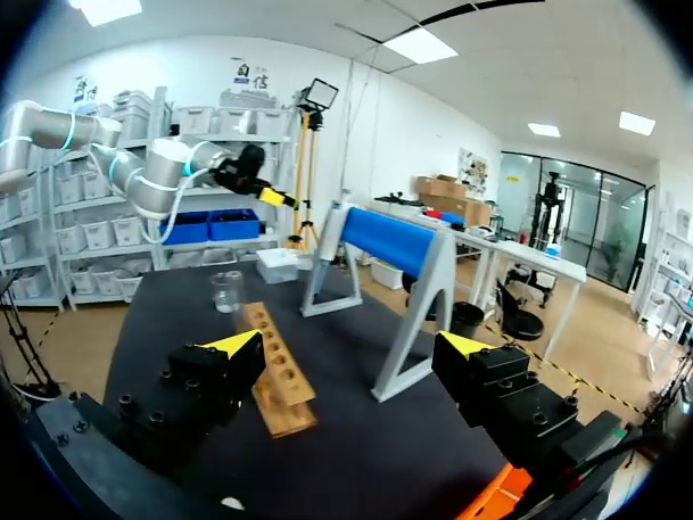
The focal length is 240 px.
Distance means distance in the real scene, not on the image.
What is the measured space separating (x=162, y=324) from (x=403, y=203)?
2381 millimetres

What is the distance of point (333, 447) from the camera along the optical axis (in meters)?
0.253

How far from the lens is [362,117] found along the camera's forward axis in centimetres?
260.1

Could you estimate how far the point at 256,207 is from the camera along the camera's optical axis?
7.672 ft

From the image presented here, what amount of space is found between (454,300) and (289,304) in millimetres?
2066

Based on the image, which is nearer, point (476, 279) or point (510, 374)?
point (510, 374)

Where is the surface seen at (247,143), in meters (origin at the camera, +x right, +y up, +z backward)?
(-0.870, 1.001, -1.792)

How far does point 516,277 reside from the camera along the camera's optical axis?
253.0 centimetres

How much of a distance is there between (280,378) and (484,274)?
1825 mm

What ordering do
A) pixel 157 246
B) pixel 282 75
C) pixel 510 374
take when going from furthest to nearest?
1. pixel 282 75
2. pixel 157 246
3. pixel 510 374

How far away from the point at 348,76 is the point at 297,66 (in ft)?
2.178

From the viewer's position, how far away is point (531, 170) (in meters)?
4.025

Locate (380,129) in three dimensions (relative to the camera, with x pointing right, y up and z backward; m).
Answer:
(0.444, 1.711, -2.797)

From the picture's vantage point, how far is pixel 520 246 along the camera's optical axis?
162.2cm

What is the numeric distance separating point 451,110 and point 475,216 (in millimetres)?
2013

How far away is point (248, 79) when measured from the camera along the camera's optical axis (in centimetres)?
177.2

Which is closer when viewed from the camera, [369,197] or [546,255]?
[546,255]

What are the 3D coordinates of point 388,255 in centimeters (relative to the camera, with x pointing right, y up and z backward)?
(6.4, 0.7, -36.5)

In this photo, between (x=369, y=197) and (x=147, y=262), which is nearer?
(x=147, y=262)

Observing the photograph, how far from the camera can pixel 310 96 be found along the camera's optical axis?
1.459 m

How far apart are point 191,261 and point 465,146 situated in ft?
15.435

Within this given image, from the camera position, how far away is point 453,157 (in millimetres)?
3701

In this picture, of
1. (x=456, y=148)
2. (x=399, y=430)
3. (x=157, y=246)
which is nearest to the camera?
(x=399, y=430)
